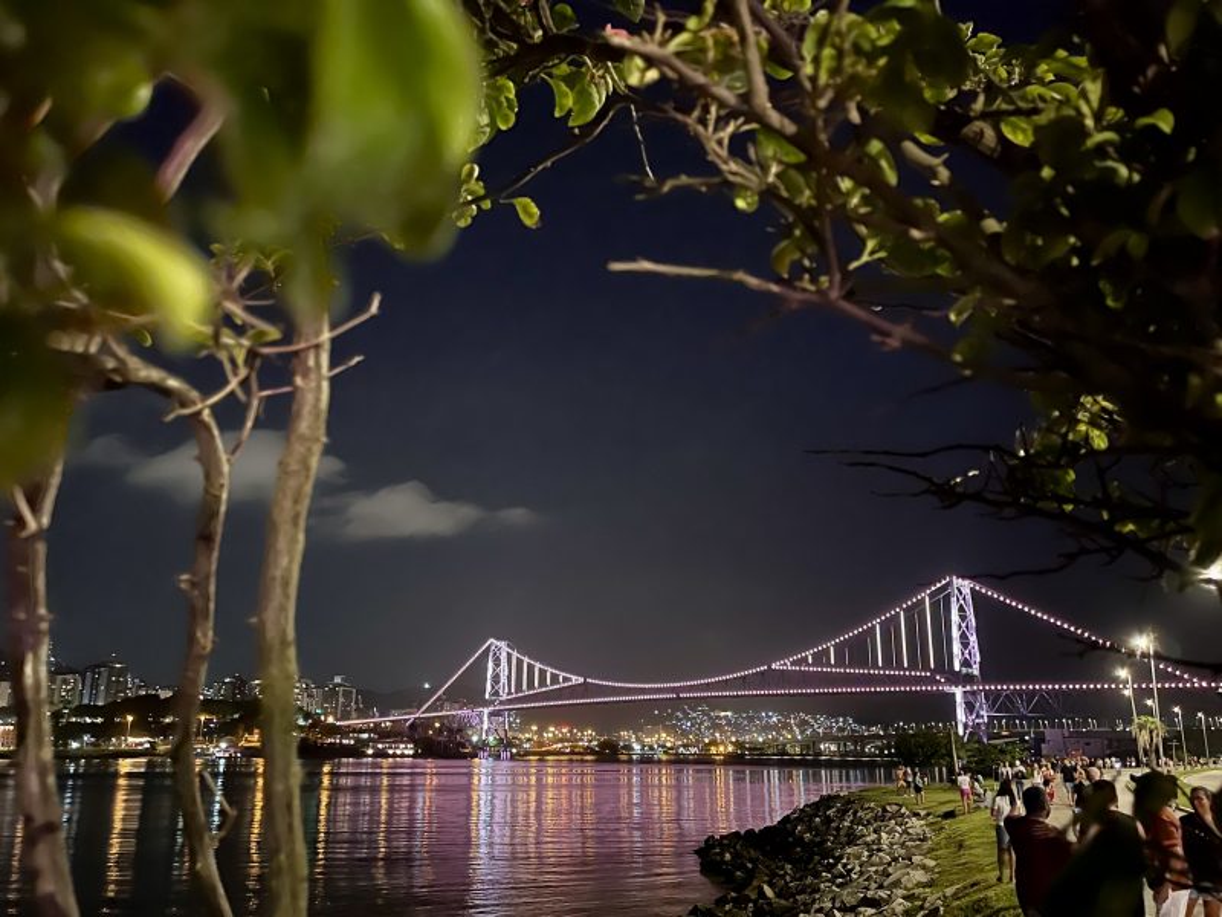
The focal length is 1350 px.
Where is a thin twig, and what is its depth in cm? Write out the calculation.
Location: (793, 295)
Edges: (613, 262), (943, 347)
Span in the image = √((943 − 613)² + (347 − 262)²) = 341 px
Physical span ≈ 53.9 cm
Depth = focal length × physical span / span in the image = 1350 × 53.9 / 341 = 213.4 cm
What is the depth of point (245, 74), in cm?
128.4
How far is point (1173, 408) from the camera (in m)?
2.077
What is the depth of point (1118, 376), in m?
2.079
